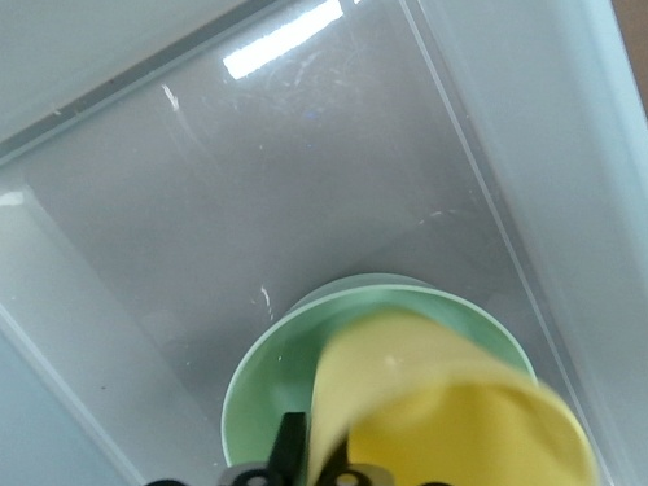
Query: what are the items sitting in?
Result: A scuffed, pale plastic container
Query: Need depth of the point at 377,223 from the camera. Report lengths in centimeters.
Result: The camera is separated from the point at 377,223 by 21.3cm.
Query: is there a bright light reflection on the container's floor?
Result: Yes, there's a bright white reflection near the top of the photo.
Query: Depth estimate for the cup at 472,441, please. Report lengths in centimeters.
Result: The cup at 472,441 lies at roughly 17.5cm from the camera.
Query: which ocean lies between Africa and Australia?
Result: The Indian Ocean lies between Africa and Australia.
Query: Depth to the spot at 262,379, please. Report lengths in centimeters.
Result: The range from the camera to the spot at 262,379 is 21.1cm.
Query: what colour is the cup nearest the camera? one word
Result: Yellow
